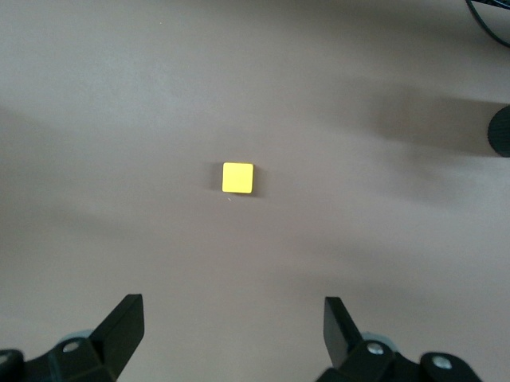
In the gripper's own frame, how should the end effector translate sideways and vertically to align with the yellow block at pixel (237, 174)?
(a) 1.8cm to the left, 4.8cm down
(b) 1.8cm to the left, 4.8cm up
(b)
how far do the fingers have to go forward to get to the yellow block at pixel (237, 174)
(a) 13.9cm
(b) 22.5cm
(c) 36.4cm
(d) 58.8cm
(c)
